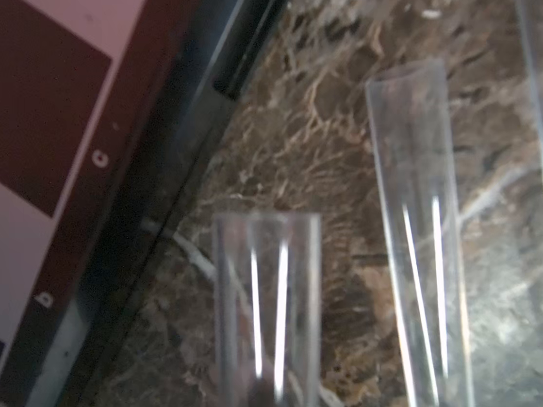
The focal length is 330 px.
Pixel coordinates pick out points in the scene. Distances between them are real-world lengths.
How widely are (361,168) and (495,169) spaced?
3.0 centimetres

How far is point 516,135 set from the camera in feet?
0.246

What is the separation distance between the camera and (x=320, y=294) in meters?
0.087

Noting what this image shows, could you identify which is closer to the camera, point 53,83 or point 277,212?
point 53,83

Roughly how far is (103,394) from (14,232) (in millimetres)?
66

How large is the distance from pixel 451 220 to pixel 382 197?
17 millimetres

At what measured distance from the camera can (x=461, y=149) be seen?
0.077 metres

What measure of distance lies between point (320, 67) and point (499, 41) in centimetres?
3.8

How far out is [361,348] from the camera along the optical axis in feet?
0.286

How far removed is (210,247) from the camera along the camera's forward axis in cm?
9.0

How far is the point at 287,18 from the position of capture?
0.080m

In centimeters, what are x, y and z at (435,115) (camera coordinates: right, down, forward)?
(3.8, -1.9, 7.7)

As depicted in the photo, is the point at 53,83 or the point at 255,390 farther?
the point at 255,390

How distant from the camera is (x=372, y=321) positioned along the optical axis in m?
0.086

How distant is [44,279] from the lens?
0.066 m

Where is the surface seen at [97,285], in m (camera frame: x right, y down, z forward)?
(-0.037, 0.016, 0.067)

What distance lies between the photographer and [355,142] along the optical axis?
8.1 centimetres

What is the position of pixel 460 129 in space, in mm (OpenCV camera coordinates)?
(43, -16, 77)

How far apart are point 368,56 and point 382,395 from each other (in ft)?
0.270

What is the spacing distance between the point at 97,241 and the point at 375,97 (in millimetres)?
68
